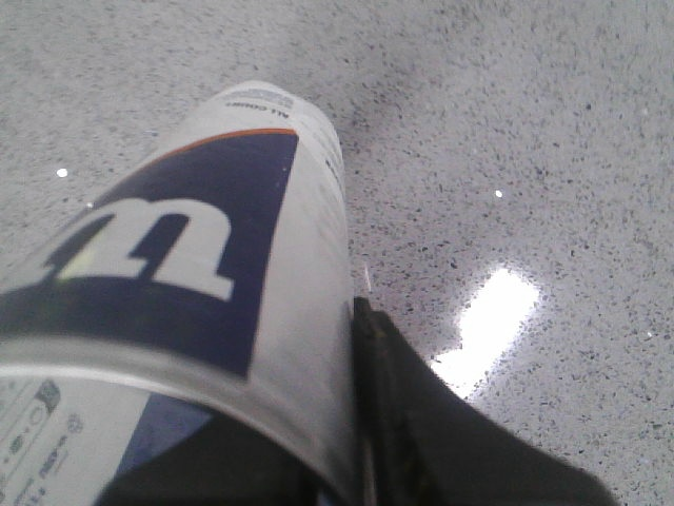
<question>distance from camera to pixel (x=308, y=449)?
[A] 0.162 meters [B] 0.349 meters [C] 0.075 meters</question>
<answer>C</answer>
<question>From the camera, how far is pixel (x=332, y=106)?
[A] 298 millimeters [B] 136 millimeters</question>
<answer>A</answer>
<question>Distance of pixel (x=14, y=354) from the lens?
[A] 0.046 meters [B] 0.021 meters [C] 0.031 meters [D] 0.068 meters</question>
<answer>D</answer>
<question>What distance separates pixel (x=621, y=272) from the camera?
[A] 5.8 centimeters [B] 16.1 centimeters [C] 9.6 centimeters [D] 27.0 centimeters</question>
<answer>D</answer>
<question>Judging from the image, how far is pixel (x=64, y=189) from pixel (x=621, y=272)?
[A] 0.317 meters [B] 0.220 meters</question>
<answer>A</answer>
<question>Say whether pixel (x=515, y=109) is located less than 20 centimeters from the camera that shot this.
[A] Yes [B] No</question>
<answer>B</answer>
